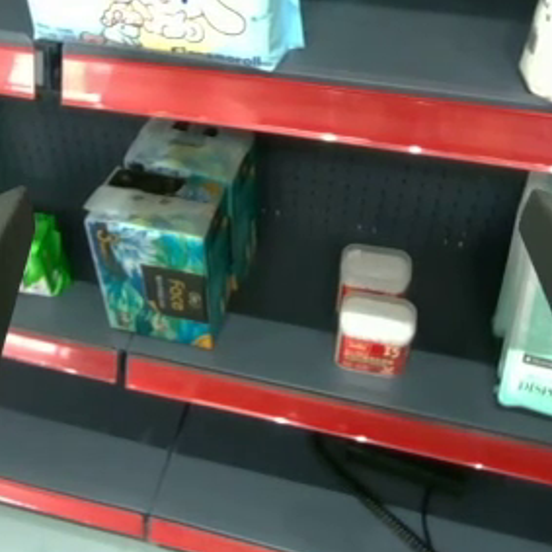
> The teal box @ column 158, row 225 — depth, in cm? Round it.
65 cm
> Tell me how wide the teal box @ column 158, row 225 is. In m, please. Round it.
0.15 m
